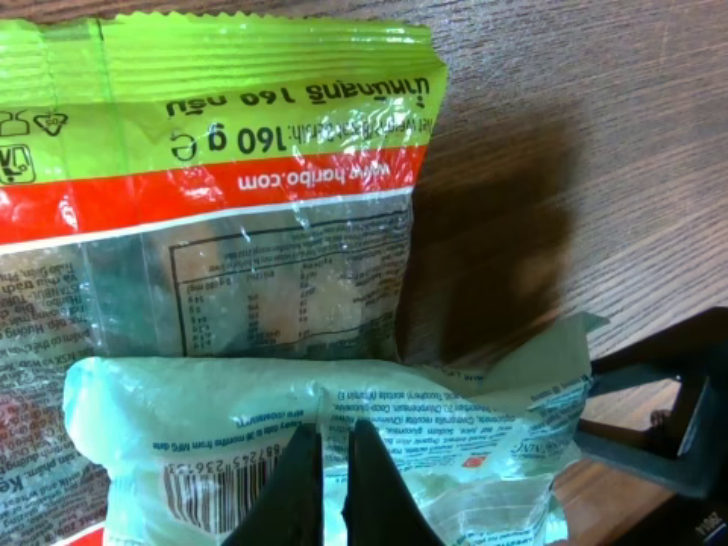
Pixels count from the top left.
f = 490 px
[request] The surface at (469, 26) and the surface at (381, 511): which of them is farther from the lens?
[reply] The surface at (469, 26)
[request] distance from camera to the surface at (69, 370)?
[reply] Approximately 8.3 centimeters
[request] How far is the surface at (310, 524) from the surface at (469, 26)?
[reply] Approximately 11.2 centimeters
[request] What's the z-distance of the surface at (460, 257) from the camera?
[reply] Approximately 14.8 centimeters
